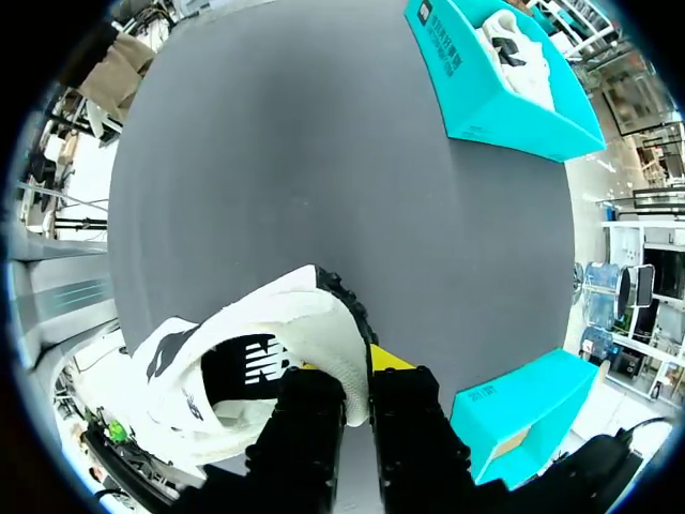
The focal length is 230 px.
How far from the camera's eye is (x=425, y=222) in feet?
0.93

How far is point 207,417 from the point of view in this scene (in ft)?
0.26

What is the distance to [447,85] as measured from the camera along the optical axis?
228 millimetres

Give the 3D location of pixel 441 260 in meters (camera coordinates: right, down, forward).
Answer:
(0.111, -0.004, 0.292)

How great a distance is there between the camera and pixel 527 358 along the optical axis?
33.2 cm

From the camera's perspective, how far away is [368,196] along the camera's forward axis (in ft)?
0.90

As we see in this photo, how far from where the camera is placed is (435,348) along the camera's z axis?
1.000ft

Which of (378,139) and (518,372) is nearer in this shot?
(378,139)

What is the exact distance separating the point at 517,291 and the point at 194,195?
0.53 metres

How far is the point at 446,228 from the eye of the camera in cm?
28.8

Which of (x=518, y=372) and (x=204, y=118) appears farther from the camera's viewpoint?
(x=518, y=372)

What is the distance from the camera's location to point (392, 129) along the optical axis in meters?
0.27

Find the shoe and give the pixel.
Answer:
[267, 344]

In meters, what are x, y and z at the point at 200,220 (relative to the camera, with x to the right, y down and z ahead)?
(-0.223, -0.061, 0.255)

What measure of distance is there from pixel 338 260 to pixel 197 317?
0.23 metres

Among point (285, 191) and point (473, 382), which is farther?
point (473, 382)

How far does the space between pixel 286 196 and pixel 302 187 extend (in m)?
0.02

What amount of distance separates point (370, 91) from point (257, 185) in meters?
0.21
